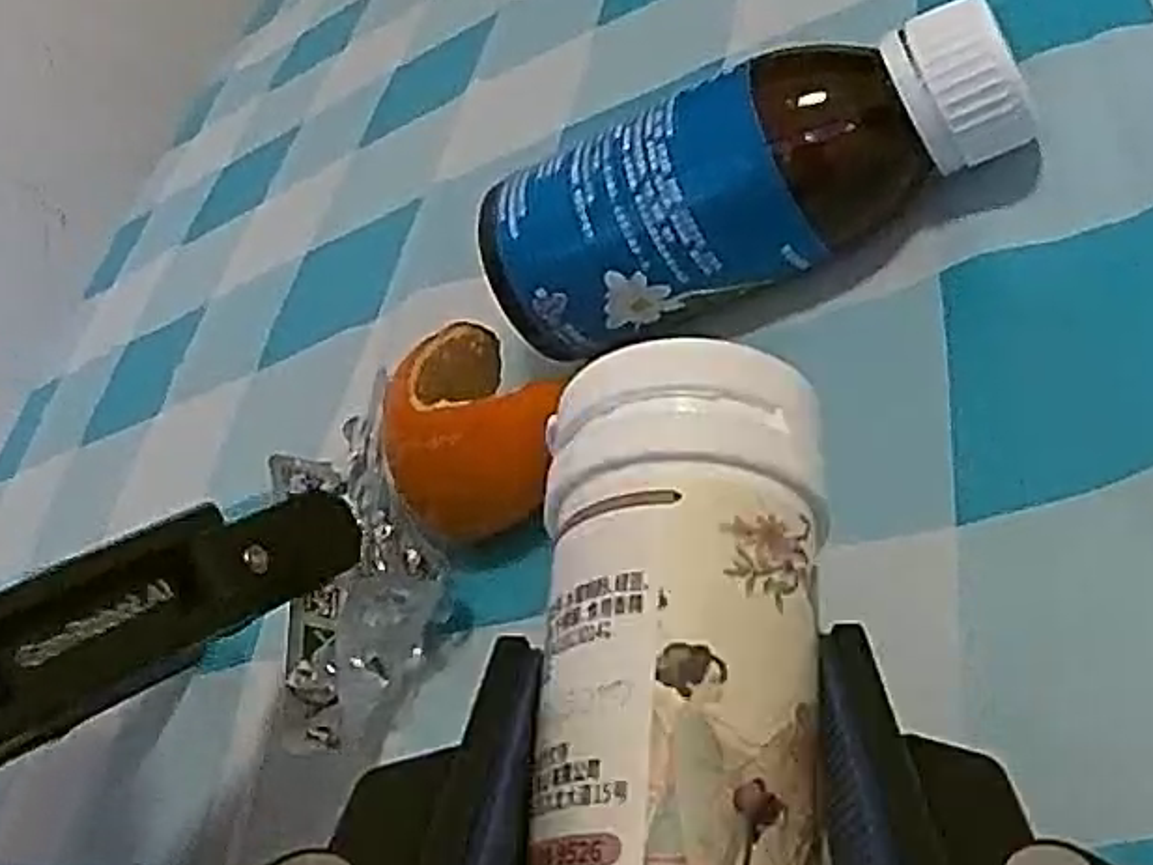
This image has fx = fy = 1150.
### Would you mind estimating how wide the brown bottle is in centimetres? Use a full sentence.
The physical width of the brown bottle comes out to 4.1 cm.

### What's the camera depth reading for the brown bottle in centimetres? Use a full sentence.
The z-distance from the camera to the brown bottle is 20.6 cm.

### Please tell me how long the brown bottle is. In centimetres, please. Use a full sentence.
The longest visible dimension of the brown bottle is 11.0 cm.

